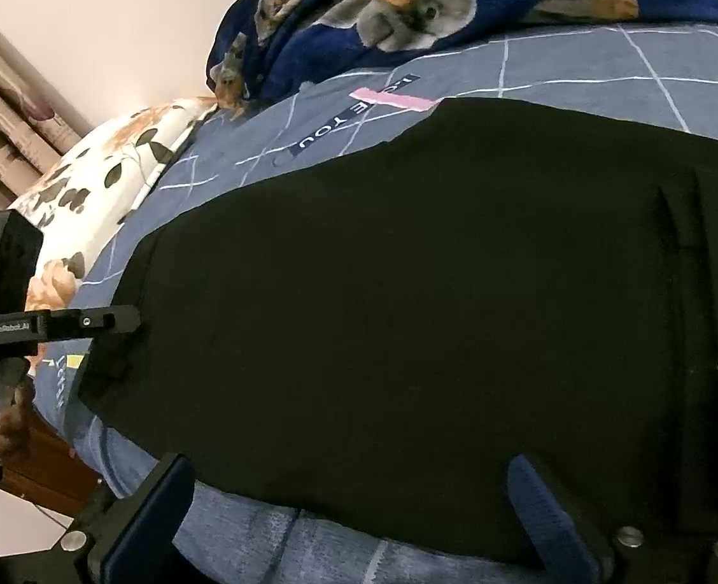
**Question:** Guess how far point (436,549) is from the lens. (Unit: cm)
**Answer:** 9.7 cm.

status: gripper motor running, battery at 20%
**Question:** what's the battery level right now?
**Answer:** the battery is at 20%.

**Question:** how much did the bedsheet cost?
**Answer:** i can't tell the price of the bedsheet from a photo.

**Question:** Which of the two, the point at (449,307) or the floral pillow at (98,193), is further from the camera?
**Answer:** The floral pillow.

**Question:** From where this photo was taken, how far away is point (262,161)? (Unit: cm)
**Answer:** 37.4 cm.

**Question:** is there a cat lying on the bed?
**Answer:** no, there's no cat on the bed.

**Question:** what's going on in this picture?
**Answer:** a piece of black cloth is spread out on a bed with a patterned blue sheet, with gripper parts showing at the edges.

